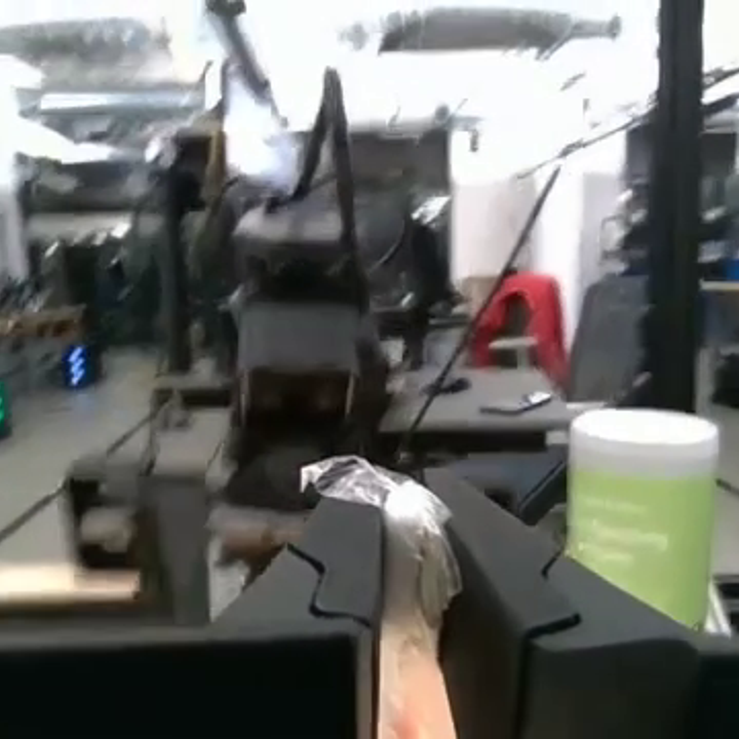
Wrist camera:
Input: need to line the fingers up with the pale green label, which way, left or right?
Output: right
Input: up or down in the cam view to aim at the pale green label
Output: down
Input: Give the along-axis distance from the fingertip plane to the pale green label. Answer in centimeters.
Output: 32.5
